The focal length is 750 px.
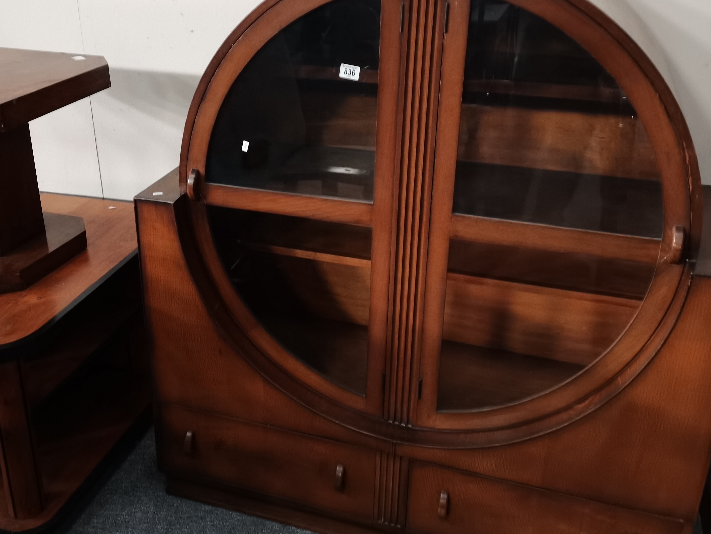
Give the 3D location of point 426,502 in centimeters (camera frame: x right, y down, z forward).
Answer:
(15, 49, 162)

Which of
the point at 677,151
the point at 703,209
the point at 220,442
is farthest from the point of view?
the point at 220,442

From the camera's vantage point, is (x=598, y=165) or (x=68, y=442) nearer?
(x=598, y=165)

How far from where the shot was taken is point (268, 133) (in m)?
1.41

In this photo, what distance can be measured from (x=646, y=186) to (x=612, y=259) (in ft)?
0.48

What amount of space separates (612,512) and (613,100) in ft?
2.60

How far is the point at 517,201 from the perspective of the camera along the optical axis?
4.33 feet

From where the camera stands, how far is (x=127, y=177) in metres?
2.04

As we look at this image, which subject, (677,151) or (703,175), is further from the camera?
(703,175)

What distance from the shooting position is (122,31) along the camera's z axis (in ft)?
6.00

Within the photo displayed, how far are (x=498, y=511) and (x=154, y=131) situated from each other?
124 cm

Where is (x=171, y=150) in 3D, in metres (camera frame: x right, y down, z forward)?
(-0.49, -0.31, 1.95)

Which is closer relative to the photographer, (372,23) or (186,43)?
(372,23)

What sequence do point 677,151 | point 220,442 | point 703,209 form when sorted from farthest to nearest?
point 220,442 > point 703,209 > point 677,151

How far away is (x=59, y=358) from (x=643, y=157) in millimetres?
1325

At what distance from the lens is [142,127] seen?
6.38ft

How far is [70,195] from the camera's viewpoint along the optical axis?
2.08 meters

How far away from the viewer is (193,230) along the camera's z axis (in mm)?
1506

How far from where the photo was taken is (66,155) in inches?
81.0

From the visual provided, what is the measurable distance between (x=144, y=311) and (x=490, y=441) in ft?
2.51

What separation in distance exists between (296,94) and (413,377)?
595mm

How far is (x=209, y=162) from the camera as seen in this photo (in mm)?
1431

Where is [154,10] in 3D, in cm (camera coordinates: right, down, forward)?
(-50, -63, 178)
